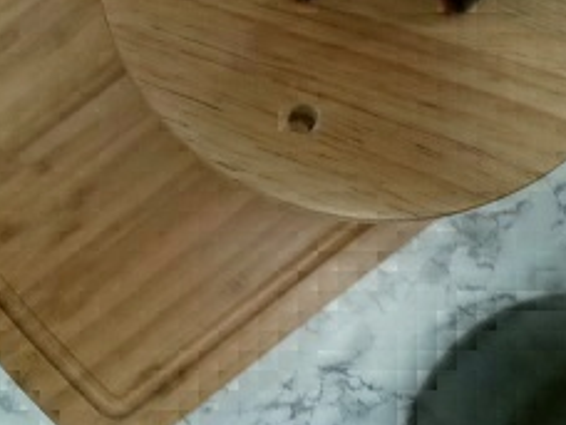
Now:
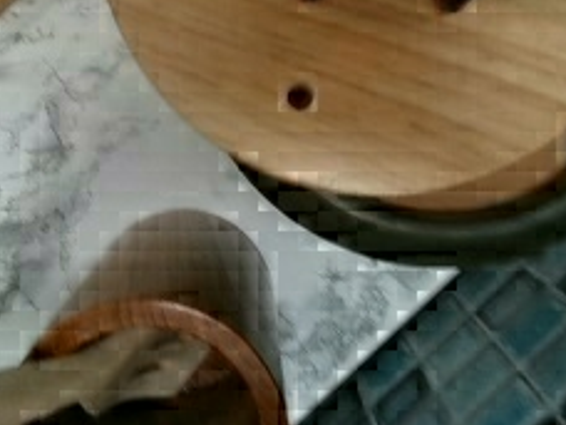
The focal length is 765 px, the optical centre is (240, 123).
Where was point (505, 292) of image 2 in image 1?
out of view
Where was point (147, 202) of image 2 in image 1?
out of view
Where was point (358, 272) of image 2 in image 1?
out of view
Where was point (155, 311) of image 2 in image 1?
out of view
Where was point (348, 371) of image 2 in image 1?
out of view
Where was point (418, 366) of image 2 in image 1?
out of view
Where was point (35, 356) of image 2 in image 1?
out of view
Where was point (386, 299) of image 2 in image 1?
out of view
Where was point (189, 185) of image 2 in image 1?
out of view
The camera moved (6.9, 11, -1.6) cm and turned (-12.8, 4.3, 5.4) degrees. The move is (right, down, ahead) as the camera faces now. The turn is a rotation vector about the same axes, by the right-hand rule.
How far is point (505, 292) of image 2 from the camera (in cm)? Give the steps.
In image 1: out of view, so can't triangulate
Depth by eye ≈ 35.7 cm
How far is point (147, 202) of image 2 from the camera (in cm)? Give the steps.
In image 1: out of view, so can't triangulate
Depth by eye ≈ 37.7 cm
